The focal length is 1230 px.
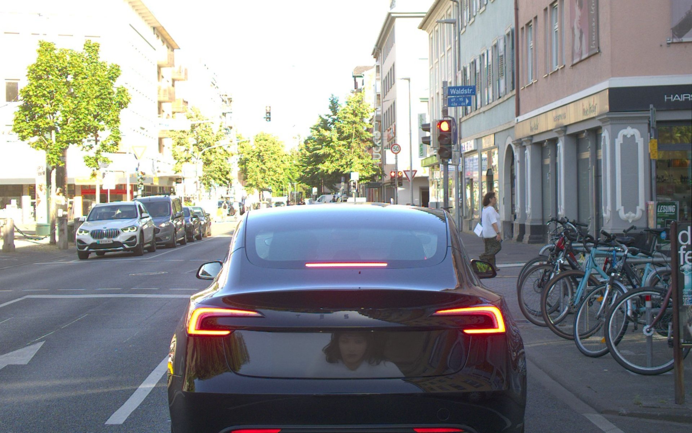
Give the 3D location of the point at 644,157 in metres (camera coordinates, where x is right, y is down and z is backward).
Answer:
(6.58, -1.19, -27.00)

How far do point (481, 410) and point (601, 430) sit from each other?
8.13 ft

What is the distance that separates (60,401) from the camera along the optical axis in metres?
9.31

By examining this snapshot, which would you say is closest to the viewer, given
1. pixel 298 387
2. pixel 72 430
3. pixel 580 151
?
pixel 298 387

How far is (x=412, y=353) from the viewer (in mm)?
5484

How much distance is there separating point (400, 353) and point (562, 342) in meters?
7.01

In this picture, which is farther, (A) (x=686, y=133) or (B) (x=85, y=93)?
(B) (x=85, y=93)

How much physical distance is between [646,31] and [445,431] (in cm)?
2278

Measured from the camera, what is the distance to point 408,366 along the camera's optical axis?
575cm

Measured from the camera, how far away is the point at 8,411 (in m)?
8.80

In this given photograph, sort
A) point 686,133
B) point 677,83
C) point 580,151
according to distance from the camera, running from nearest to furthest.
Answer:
point 677,83
point 686,133
point 580,151

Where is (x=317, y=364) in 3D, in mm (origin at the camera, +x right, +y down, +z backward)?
(-122, 703, -5735)

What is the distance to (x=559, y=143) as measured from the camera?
3507cm

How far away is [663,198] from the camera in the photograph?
27.2 meters

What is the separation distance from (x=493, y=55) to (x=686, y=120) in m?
21.5

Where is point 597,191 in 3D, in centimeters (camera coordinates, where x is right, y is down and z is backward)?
(663, -54, -3230)

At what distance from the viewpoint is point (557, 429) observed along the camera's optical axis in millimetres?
8007

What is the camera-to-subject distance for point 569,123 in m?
32.8

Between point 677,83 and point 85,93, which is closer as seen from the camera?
point 677,83

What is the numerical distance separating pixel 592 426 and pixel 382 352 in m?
2.83

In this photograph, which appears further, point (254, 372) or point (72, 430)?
point (72, 430)

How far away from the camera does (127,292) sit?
19.8 m

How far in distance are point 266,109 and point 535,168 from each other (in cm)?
2773
